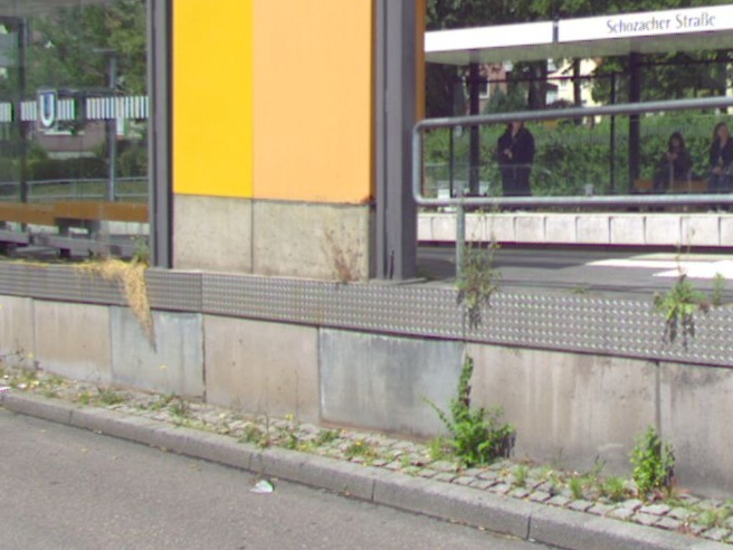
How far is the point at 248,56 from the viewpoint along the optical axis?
7.11 m

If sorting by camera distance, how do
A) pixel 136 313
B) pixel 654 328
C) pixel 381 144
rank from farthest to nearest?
pixel 136 313 > pixel 381 144 > pixel 654 328

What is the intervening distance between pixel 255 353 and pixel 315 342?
1.99 ft

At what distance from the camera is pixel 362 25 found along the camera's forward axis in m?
6.35

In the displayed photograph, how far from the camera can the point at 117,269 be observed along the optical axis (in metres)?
8.37

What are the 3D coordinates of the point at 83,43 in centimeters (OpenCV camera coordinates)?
(-1514, -1219, 6151)

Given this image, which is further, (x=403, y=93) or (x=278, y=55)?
(x=278, y=55)

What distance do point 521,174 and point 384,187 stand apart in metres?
12.9

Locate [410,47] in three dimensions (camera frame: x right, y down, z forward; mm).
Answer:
(252, -1237, 6190)

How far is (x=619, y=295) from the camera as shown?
5162 millimetres

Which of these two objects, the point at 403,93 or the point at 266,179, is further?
the point at 266,179

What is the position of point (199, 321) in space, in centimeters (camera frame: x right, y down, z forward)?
(-109, 29, 760)

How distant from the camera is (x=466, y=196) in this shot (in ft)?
19.0

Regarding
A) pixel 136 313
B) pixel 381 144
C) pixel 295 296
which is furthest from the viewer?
pixel 136 313

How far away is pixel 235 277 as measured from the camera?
286 inches

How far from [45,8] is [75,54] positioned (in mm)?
50765

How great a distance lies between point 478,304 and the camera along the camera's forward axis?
5767 mm

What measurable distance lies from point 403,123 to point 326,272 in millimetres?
1049

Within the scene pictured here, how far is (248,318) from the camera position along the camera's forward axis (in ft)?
23.7

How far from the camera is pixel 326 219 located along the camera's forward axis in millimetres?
6677

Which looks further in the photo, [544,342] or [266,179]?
[266,179]

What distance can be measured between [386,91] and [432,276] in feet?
3.75

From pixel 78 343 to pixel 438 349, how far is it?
12.7 ft
